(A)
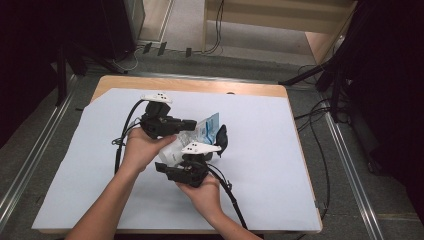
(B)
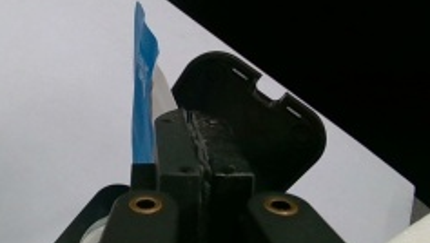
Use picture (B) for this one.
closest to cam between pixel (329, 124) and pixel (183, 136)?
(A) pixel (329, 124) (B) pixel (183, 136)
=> B
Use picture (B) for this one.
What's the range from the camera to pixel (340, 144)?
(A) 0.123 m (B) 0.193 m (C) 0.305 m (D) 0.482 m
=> D
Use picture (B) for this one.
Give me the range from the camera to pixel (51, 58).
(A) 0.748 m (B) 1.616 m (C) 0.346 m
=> C
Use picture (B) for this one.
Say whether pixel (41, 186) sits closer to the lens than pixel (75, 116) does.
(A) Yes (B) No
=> A
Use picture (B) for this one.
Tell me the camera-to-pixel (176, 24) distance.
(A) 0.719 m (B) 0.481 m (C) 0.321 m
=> B
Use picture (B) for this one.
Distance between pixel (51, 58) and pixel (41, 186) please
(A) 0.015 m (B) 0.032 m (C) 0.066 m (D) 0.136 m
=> D
